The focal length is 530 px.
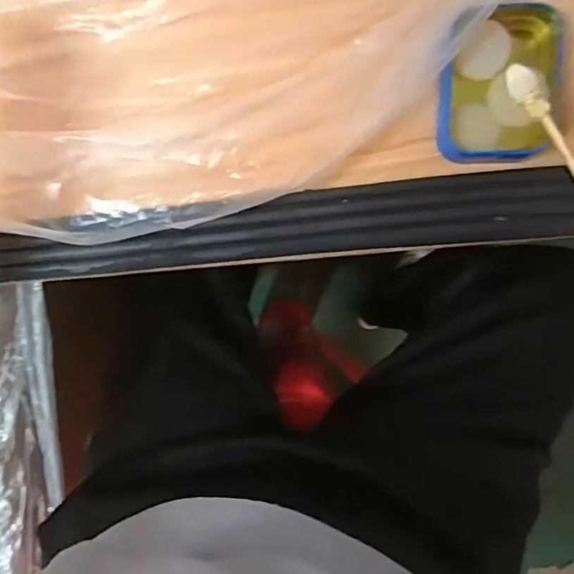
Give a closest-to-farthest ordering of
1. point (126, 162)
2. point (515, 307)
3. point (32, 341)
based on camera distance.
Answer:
point (126, 162), point (32, 341), point (515, 307)

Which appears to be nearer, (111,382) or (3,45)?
(3,45)

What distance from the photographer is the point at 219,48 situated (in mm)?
399

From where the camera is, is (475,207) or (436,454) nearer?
(475,207)

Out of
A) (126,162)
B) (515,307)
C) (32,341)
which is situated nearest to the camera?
(126,162)

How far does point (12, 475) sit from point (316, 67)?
465 mm

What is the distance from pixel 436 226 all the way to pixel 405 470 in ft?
0.97

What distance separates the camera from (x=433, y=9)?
1.274 feet

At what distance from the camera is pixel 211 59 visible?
39.7cm

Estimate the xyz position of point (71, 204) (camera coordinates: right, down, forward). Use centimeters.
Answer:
(-15.7, -6.0, 37.5)

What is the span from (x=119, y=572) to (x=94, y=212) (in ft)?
0.80

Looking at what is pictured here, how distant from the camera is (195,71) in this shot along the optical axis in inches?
15.55

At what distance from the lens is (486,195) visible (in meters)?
0.39

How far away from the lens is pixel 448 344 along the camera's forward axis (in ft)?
1.92

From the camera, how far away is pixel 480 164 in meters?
0.38

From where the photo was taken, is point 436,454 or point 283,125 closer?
point 283,125

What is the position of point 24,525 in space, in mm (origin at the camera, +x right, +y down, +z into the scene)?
(-266, 242, 494)

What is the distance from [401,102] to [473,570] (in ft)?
1.42

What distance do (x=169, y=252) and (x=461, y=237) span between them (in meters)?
0.21

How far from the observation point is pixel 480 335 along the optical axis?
1.855ft

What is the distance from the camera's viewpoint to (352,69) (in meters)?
0.39

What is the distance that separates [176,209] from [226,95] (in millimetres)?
92

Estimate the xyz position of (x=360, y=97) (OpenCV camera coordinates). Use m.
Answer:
(0.048, -0.128, 0.384)
